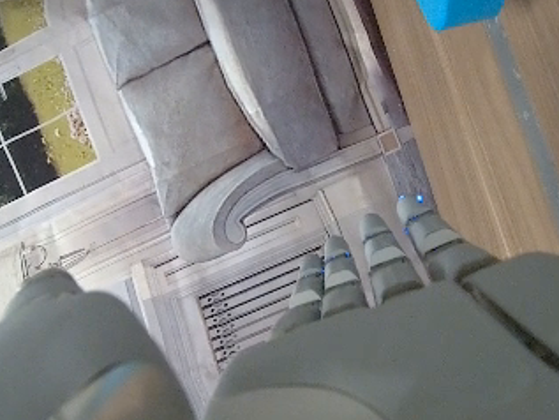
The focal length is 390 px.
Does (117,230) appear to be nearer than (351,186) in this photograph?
No

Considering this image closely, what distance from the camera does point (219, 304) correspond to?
516 millimetres

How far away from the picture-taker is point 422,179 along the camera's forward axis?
507mm

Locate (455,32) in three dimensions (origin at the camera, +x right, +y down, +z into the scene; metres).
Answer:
(0.138, -0.127, 0.303)

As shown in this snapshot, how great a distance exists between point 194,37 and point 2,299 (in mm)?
445

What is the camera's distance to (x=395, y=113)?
518mm

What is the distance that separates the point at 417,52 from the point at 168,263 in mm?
389

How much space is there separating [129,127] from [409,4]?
394 millimetres

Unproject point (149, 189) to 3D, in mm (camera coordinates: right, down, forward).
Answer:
(-185, -26, 561)

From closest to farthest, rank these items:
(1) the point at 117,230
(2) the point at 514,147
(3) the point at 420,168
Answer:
(2) the point at 514,147 < (3) the point at 420,168 < (1) the point at 117,230

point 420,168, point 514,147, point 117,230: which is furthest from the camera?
point 117,230

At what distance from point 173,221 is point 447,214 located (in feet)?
1.158

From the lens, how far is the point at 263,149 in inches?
20.95

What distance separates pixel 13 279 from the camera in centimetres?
58.0

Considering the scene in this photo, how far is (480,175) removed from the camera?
0.328 meters

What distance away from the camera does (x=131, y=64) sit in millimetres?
558

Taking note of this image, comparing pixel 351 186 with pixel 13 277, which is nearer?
pixel 351 186

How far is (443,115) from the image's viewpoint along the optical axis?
1.247 feet

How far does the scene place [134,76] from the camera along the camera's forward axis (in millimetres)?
558

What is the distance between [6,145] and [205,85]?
310 mm

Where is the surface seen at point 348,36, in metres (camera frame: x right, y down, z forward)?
(0.094, -0.218, 0.534)

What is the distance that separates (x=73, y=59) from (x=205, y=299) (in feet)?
1.207

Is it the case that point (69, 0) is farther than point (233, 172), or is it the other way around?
point (69, 0)
